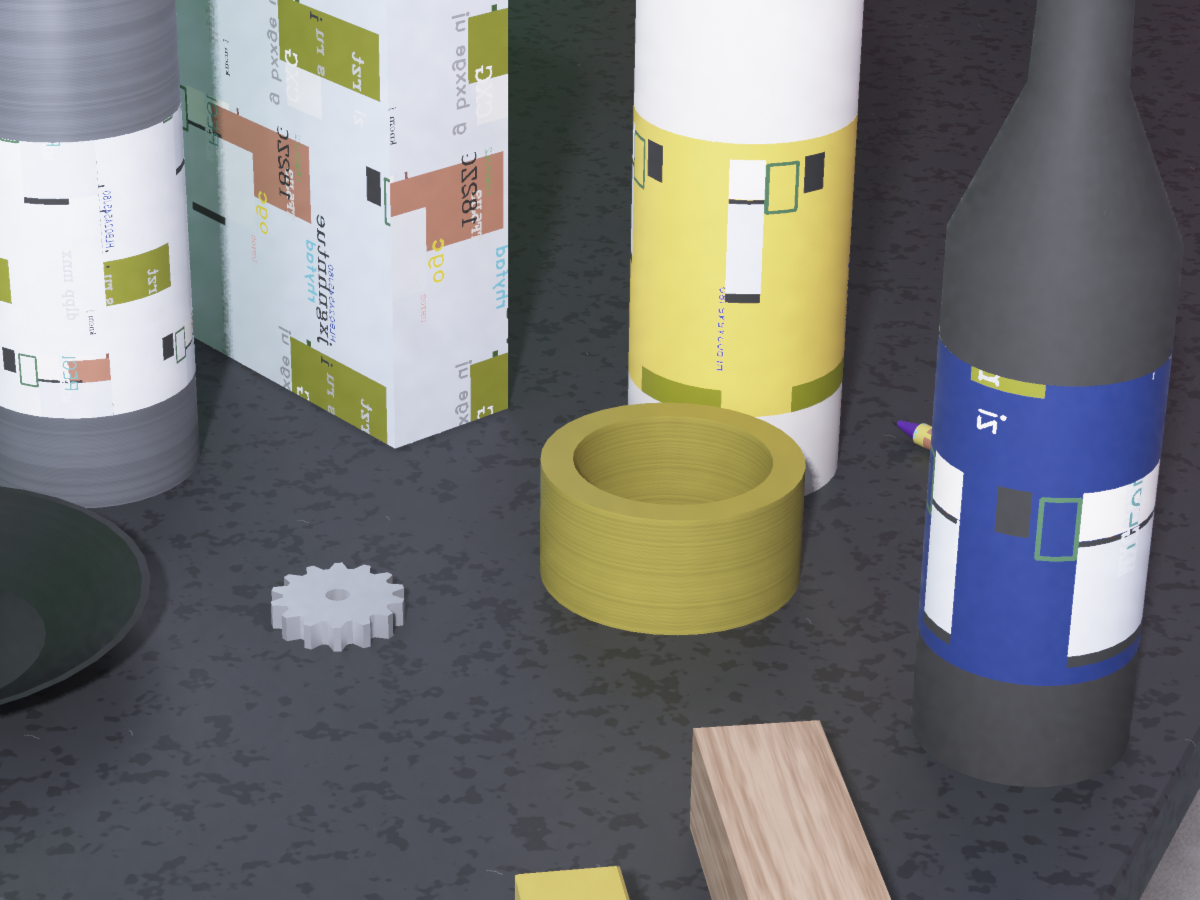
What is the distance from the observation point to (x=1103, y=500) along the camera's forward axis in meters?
0.92

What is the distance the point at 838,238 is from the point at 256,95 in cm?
25.8

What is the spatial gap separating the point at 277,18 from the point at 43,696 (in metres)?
0.31

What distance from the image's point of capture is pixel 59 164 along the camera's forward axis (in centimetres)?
107.8

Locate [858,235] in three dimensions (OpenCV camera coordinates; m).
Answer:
(0.128, -0.106, 1.417)

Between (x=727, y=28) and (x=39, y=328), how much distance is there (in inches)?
11.44

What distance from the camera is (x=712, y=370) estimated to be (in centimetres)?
112.7

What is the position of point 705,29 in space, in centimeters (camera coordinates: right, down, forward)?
(3.9, -15.7, 106.8)

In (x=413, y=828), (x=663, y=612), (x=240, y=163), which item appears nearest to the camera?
(x=413, y=828)

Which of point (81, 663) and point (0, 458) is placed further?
point (0, 458)

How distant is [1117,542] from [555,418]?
0.35 meters

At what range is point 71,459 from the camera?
1.13 m

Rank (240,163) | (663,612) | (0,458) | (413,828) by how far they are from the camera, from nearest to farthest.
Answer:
(413,828) < (663,612) < (0,458) < (240,163)

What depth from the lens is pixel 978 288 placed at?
904 mm

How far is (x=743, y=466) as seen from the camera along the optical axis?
1112mm

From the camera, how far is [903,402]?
124.3 centimetres

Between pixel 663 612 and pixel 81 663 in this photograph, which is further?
pixel 663 612

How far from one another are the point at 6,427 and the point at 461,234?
200 mm

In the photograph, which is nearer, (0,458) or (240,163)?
(0,458)

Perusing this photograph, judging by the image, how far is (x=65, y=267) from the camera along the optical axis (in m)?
1.10

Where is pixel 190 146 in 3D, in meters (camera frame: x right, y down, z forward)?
(-0.179, -0.133, 1.248)

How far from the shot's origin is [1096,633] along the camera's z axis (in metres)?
0.95

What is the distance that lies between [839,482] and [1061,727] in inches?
9.24
